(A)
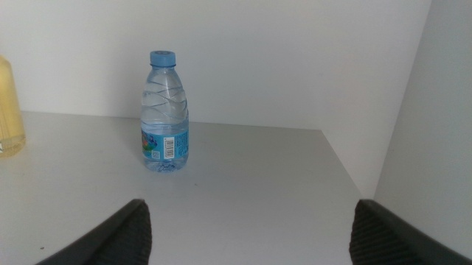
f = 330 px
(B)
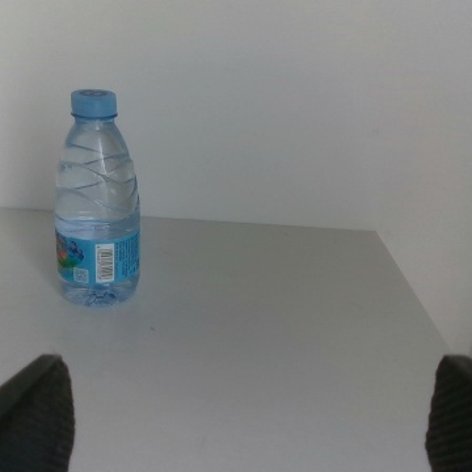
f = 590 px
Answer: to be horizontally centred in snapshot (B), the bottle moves right.
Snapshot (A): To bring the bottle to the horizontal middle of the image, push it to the right.
